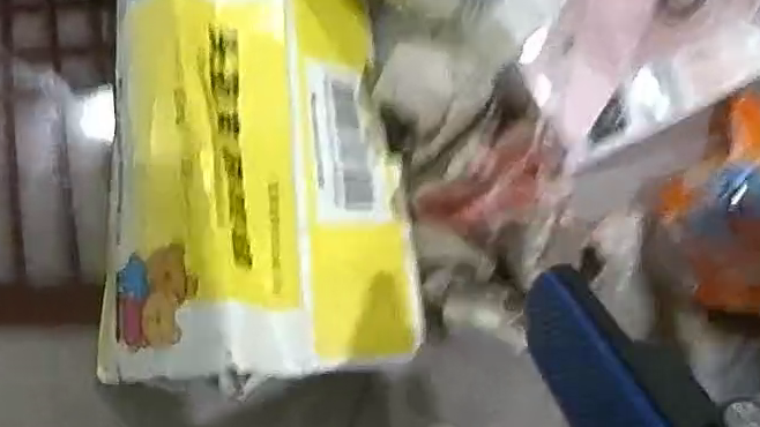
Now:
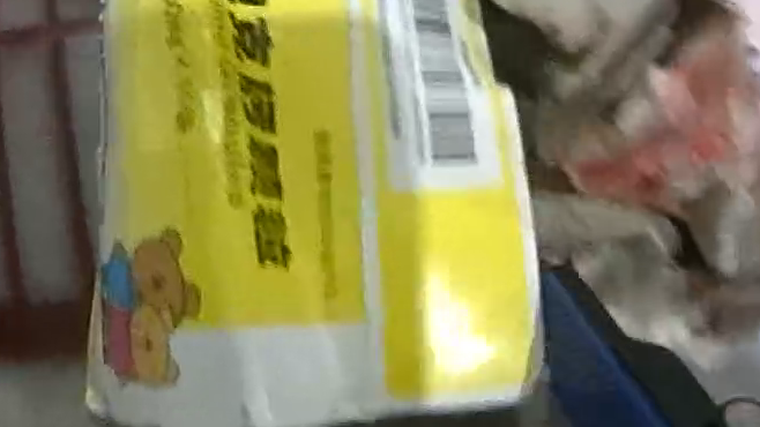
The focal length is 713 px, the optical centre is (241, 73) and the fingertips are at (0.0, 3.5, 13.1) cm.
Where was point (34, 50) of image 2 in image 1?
[43, 105]
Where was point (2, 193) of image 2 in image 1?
[14, 206]
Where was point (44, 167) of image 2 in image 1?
[47, 190]
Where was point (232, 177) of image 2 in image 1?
[218, 210]
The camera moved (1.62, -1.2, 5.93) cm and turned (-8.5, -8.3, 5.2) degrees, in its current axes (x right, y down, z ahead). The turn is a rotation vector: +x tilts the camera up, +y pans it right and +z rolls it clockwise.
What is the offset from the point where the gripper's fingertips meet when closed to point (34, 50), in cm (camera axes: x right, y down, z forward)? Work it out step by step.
Match in image 1: (43, 105)
Lens distortion: small
Corrected for the turn = (43, 105) rotated by (8.5, 8.3, -5.2) degrees = (149, 12)
Parallax in x = 149 − 34 = 115 px
Pixels from centre = 149 − 241 = -92 px
Depth = (focal length × move right − pixels from centre × move ahead) ÷ parallax = (713 × 1.62 − (-92) × 5.93) ÷ 115 = (1155.06 − (-545.56)) ÷ 115 = 1700.62 ÷ 115 = 14.8 cm
Right of the camera ≈ -4.5 cm
Down from the camera ≈ -0.5 cm
Offset = (right, down, depth) − fingertips = (-4.5, -0.5, 14.8) − (0.0, 3.5, 13.1) = (-4.5, -4.0, 1.7) cm
Would closing now pinch that exact spot? no
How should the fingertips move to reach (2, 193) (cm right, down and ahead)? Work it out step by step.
Match in image 1: (14, 206)
Lens distortion: small
Corrected for the turn = (14, 206) rotated by (8.5, 8.3, -5.2) degrees = (134, 110)
Parallax in x = 134 − 2 = 132 px
Pixels from centre = 134 − 241 = -107 px
Depth = (focal length × move right − pixels from centre × move ahead) ÷ parallax = (713 × 1.62 − (-107) × 5.93) ÷ 132 = (1155.06 − (-634.51)) ÷ 132 = 1789.57 ÷ 132 = 13.6 cm
Right of the camera ≈ -4.8 cm
Down from the camera ≈ 2.4 cm
Offset = (right, down, depth) − fingertips = (-4.8, 2.4, 13.6) − (0.0, 3.5, 13.1) = (-4.8, -1.1, 0.5) cm
Would closing now pinch that exact spot? maybe
